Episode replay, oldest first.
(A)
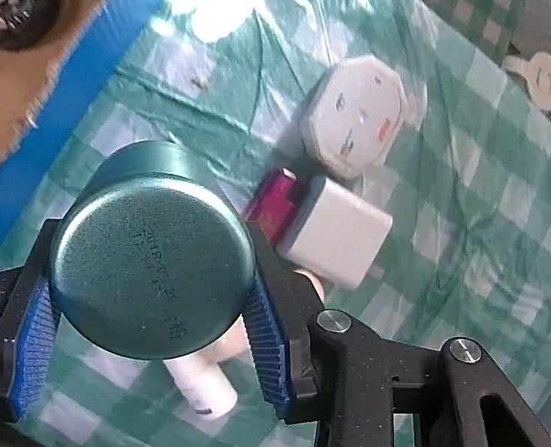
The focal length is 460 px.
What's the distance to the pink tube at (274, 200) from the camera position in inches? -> 10.2
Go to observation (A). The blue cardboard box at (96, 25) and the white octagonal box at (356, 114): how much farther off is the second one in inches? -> 4.5
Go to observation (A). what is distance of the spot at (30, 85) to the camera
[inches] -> 8.8
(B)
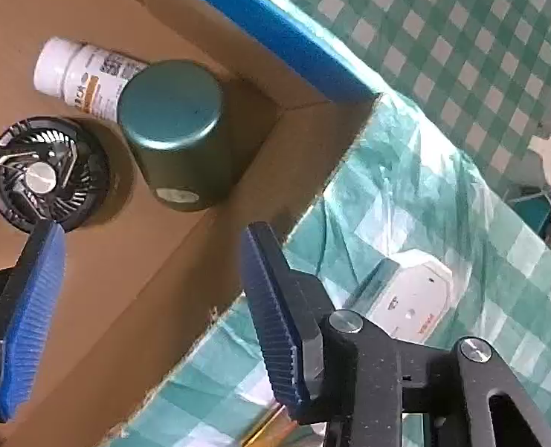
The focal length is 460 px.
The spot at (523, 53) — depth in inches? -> 25.8
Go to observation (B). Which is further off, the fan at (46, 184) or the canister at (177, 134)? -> fan
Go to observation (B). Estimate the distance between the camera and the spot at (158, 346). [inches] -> 6.3
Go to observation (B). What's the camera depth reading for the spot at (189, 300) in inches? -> 6.7
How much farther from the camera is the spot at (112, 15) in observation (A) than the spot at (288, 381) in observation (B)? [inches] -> 2.9
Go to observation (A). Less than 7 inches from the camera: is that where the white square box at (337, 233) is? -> Nope.
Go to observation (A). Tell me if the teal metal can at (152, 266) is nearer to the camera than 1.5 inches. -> Nope.
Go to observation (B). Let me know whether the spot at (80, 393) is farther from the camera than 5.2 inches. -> Yep.
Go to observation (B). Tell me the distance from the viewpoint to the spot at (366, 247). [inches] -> 10.6
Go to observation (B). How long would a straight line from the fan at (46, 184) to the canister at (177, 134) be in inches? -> 3.4
